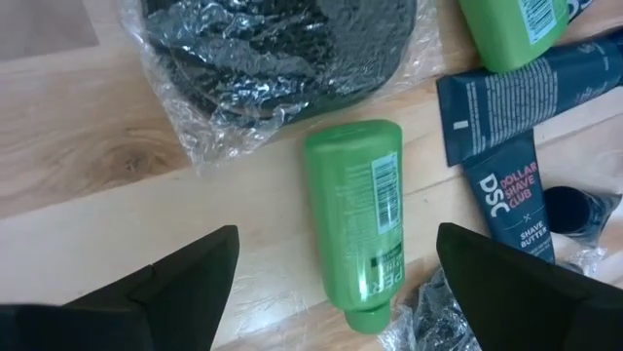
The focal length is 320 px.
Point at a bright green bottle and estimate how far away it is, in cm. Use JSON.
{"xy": [355, 219], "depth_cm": 11.8}
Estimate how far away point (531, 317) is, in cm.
6.8
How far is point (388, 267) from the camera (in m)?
0.13
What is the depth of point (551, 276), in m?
0.07
